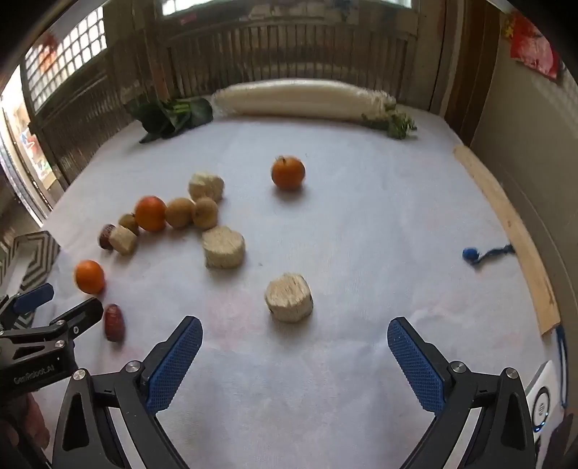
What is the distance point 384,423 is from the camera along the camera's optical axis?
9.6 cm

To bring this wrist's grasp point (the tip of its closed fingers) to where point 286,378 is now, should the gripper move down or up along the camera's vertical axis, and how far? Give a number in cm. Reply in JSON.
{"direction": "down", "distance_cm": 3.5}

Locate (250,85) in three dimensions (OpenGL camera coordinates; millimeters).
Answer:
(-68, 290, -293)

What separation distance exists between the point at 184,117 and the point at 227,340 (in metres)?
0.388

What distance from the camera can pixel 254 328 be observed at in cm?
13.5

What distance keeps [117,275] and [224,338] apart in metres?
0.123

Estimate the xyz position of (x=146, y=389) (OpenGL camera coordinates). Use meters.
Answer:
(-0.049, -0.046, -0.055)

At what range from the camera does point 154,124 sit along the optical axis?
32.2 cm

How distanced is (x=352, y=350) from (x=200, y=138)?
350mm

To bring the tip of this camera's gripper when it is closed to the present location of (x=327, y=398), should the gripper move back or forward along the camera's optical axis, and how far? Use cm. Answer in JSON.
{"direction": "back", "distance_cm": 2.0}

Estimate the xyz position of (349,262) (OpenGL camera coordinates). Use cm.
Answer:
(4.4, -0.5, -16.2)

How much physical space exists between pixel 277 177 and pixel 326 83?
0.224 metres

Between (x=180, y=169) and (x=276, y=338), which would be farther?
(x=180, y=169)

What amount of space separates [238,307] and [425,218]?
0.186 meters

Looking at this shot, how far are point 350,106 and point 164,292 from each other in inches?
13.85

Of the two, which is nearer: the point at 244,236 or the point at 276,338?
the point at 276,338

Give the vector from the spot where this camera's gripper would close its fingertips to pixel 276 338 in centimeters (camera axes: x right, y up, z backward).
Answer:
(-0.9, -1.5, -0.2)

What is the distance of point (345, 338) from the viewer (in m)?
0.130

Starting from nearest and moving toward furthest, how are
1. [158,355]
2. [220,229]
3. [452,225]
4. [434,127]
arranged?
[158,355], [220,229], [452,225], [434,127]

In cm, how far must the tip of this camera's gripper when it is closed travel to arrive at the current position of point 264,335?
2.2

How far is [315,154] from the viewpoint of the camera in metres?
0.249

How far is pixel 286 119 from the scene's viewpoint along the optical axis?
31.9cm

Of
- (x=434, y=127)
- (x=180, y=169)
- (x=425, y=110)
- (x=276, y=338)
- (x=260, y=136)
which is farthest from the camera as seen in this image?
(x=425, y=110)

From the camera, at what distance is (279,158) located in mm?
195

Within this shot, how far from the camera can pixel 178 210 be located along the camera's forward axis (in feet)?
0.567

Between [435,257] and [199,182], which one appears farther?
[199,182]

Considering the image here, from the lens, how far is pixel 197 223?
0.176 m
